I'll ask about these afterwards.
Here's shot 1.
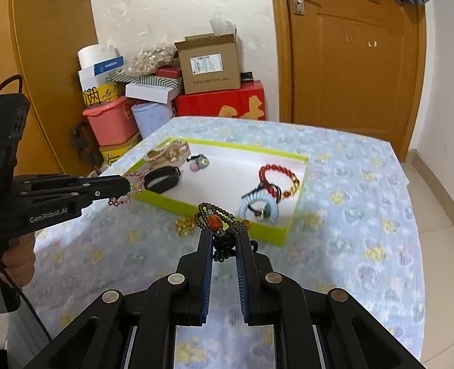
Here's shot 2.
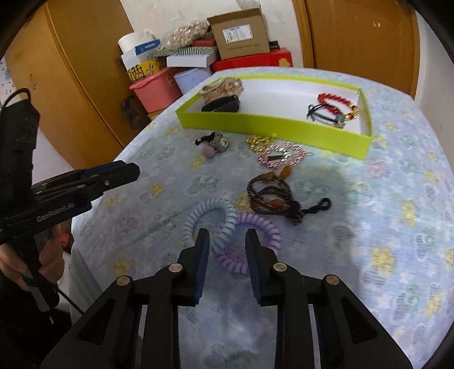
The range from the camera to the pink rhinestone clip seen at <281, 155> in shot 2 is 18.1 centimetres.
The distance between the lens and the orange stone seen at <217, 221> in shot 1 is 13.6 centimetres.
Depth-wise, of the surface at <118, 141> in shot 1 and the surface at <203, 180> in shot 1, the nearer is the surface at <203, 180> in shot 1.
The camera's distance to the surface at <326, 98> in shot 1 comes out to 91.8 centimetres.
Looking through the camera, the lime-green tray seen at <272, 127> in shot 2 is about 18.7 centimetres away.
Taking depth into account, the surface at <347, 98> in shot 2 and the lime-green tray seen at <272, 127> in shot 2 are 17.1 centimetres apart.
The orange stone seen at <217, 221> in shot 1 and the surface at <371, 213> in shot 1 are 23.7 centimetres apart.
